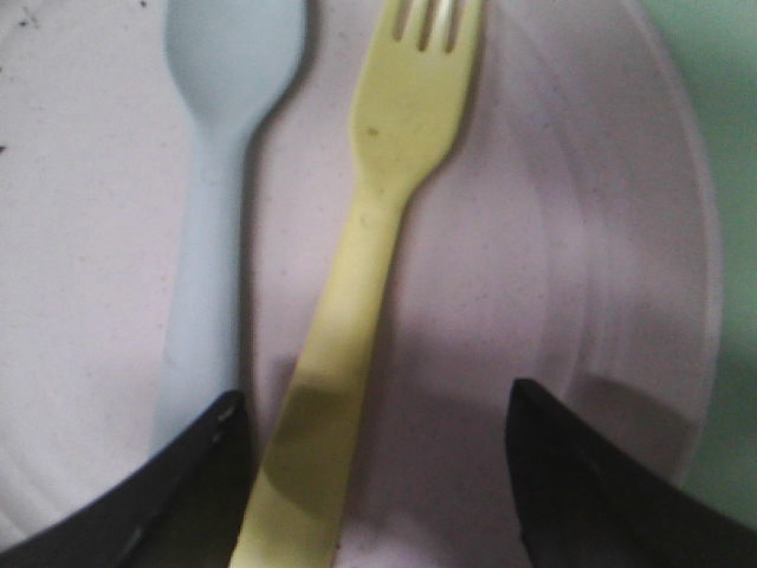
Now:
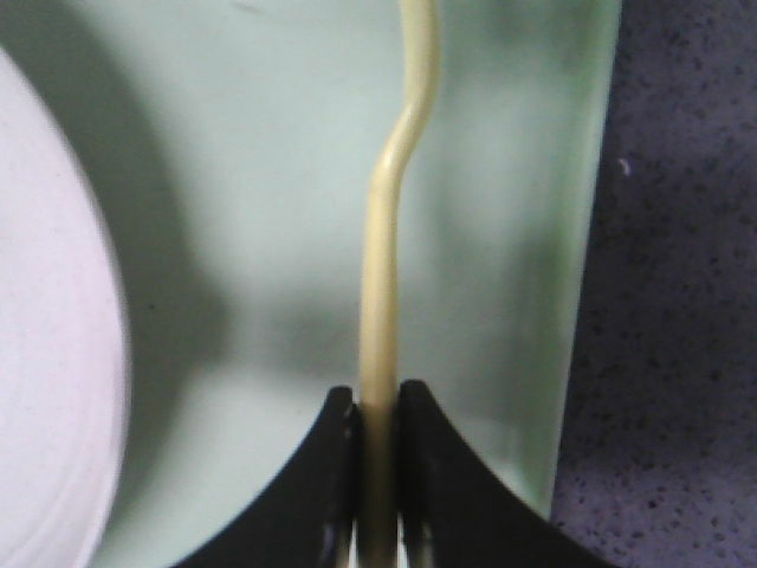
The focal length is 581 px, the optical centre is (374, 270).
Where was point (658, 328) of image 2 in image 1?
out of view
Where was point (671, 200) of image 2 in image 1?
out of view
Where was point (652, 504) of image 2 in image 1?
out of view
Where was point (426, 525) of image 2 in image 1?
on the gripper
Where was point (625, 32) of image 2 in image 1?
out of view
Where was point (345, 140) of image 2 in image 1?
out of view
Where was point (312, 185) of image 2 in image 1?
out of view
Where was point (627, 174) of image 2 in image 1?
out of view
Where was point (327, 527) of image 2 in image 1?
on the gripper
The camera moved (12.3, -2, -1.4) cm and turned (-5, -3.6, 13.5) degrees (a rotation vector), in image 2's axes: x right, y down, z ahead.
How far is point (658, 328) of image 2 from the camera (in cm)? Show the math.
In image 1: out of view, so can't triangulate
Depth ≈ 14.3 cm
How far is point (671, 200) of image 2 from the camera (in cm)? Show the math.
In image 1: out of view, so can't triangulate
Depth ≈ 13.9 cm
